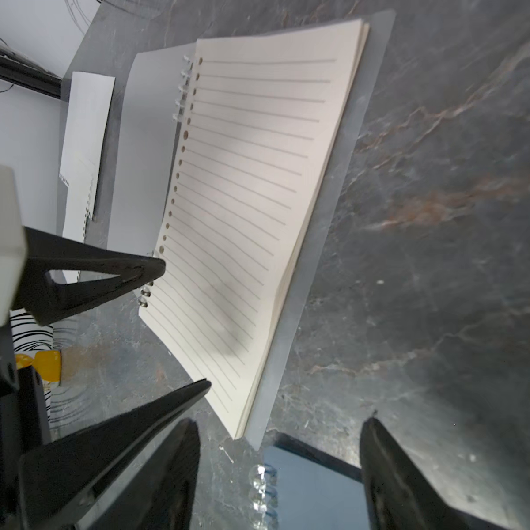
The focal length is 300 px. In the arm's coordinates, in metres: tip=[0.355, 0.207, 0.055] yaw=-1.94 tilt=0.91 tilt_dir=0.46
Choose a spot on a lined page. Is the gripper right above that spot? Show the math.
Lined page: at (268, 85)
Going straight down, the gripper lands at: (353, 399)
Error right in the image ≈ -0.045 m
Error up in the image ≈ 0.152 m
Image right, in the arm's axes = (cos(yaw), sin(yaw)) = (cos(-1.94), sin(-1.94)) = (-0.361, -0.933)
Image up, in the arm's axes = (-sin(yaw), cos(yaw)) = (0.933, -0.361)
Move = error right * image right + error up * image up = -0.045 * (-0.361, -0.933) + 0.152 * (0.933, -0.361) = (0.158, -0.013) m
Target = tip + move = (0.355, 0.207) + (0.158, -0.013) = (0.513, 0.194) m
Distance to move = sqrt(0.158^2 + (-0.013)^2) = 0.159 m
Lined up (within 0.02 m)? 0.159 >= 0.02, so no
